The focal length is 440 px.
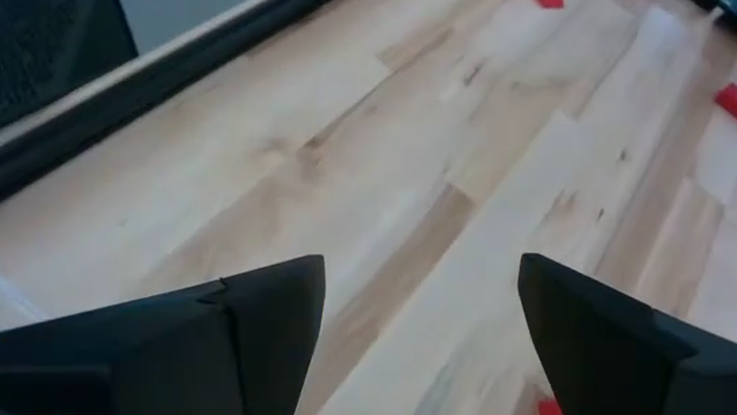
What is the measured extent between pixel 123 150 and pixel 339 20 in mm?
218

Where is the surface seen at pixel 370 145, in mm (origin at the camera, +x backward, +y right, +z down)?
(-345, 2, -49)

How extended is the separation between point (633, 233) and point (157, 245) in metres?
0.365

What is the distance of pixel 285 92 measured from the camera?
1.155 ft

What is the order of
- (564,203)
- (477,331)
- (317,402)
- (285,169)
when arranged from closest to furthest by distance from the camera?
(317,402) → (477,331) → (285,169) → (564,203)

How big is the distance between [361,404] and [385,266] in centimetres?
8.8

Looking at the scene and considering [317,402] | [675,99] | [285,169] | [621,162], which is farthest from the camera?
[675,99]

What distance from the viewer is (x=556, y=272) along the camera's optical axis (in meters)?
0.091

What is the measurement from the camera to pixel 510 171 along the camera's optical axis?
0.362 metres

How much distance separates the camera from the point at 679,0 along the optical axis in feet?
1.791

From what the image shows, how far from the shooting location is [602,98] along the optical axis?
42.9cm

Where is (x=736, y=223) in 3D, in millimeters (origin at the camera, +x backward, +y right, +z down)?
(-387, 338, 15)

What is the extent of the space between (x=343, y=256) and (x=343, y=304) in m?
0.033

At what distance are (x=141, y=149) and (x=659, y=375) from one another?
1.056 ft

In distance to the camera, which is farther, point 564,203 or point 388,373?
point 564,203

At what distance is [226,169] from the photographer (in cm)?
31.1

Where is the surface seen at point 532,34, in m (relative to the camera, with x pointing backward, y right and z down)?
(-0.453, 0.174, -0.183)

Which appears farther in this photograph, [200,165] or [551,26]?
[551,26]

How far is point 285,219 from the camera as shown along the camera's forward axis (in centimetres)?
30.3

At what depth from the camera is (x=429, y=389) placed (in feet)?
0.892

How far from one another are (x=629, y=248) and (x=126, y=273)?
1.215 ft

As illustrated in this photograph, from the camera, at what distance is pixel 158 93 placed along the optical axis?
0.320 m

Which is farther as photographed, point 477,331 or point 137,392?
point 477,331
